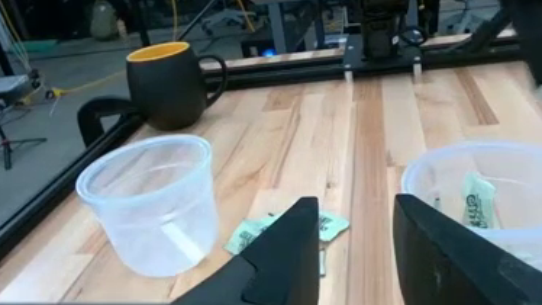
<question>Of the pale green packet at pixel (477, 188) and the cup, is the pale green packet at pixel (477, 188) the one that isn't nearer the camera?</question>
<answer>no</answer>
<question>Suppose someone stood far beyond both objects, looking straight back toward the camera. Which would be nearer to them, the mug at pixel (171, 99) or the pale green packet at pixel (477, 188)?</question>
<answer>the mug</answer>
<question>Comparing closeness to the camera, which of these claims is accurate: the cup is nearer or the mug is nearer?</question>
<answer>the cup is nearer</answer>
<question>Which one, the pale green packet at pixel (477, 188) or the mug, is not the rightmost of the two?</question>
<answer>the mug</answer>
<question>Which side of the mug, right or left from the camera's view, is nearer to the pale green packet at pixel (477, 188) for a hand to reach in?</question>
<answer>right</answer>
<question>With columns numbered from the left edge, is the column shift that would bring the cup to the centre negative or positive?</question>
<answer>positive</answer>
